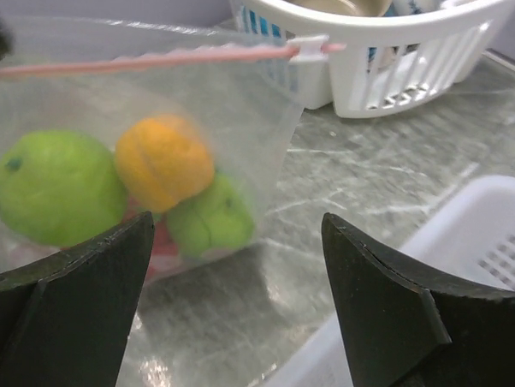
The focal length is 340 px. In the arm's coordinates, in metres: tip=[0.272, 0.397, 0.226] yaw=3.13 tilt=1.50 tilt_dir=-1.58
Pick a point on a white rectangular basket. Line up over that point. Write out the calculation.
White rectangular basket: pixel (466, 241)
Going straight down, the gripper lands at: (266, 328)
Error right in the picture ≈ 0.185 m
Error up in the picture ≈ 0.058 m
Picture right, in the arm's axes = (cos(yaw), sin(yaw)) = (cos(3.13), sin(3.13)) = (-1.000, 0.012)
Picture up, in the arm's axes = (-sin(yaw), cos(yaw)) = (-0.012, -1.000)
Move = error right · picture right + error up · picture up = 0.185 · (-1.000, 0.012) + 0.058 · (-0.012, -1.000) = (-0.186, -0.056) m
New position = tip + move = (0.272, 0.397) + (-0.186, -0.056) = (0.086, 0.341) m
Distance to move = √((-0.186)² + (-0.056)²) = 0.194 m
Lined up to begin with (within 0.02 m)? 0.194 ≥ 0.02, so no
